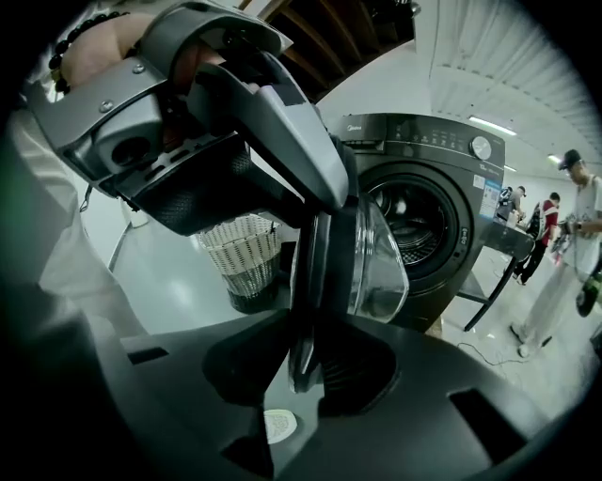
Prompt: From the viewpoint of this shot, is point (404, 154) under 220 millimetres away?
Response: No.

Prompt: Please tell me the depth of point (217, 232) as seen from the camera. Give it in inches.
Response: Approximately 29.5 inches.

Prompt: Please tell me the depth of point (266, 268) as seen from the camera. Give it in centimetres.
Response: Approximately 64.9 centimetres.

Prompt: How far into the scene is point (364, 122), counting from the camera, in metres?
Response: Approximately 0.353 metres.

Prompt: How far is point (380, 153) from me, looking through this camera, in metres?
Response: Approximately 0.368 metres.

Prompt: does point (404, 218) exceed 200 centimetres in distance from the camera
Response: No.

